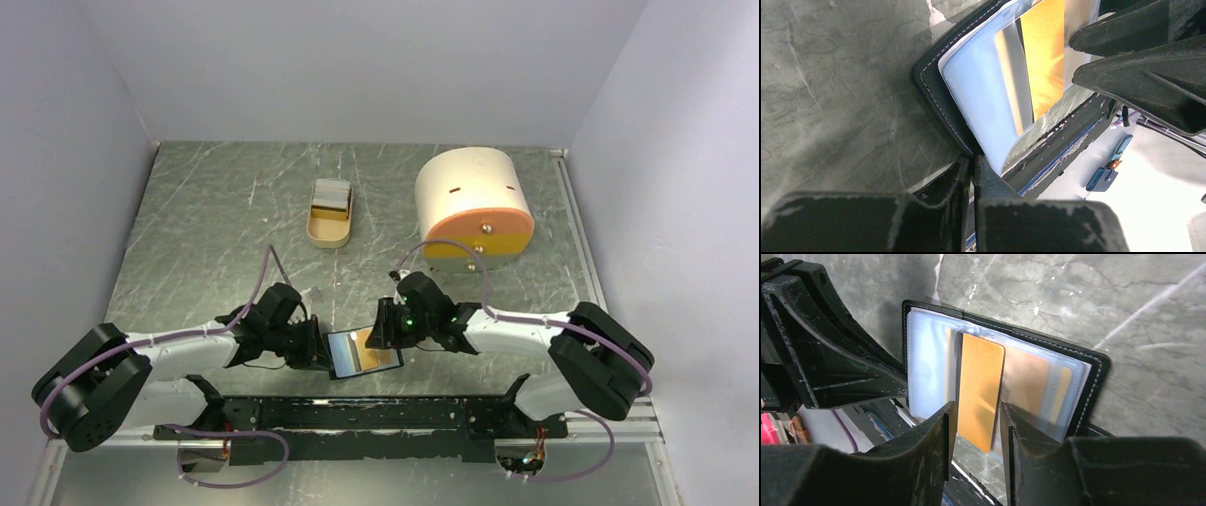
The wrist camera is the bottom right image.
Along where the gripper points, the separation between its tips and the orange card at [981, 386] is 2 centimetres.
